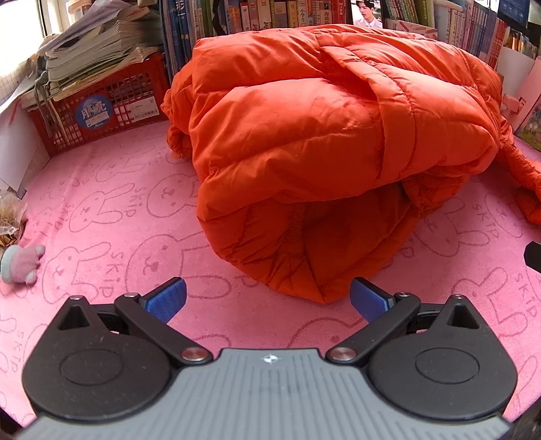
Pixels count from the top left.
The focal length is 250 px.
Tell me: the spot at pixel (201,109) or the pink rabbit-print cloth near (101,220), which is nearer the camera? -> spot at pixel (201,109)
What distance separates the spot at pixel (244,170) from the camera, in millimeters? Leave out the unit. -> 124
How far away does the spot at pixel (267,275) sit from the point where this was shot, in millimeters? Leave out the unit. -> 177
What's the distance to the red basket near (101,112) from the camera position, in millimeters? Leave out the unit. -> 403
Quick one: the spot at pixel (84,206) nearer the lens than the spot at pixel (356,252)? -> no
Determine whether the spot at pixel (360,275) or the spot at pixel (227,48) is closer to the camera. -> spot at pixel (227,48)
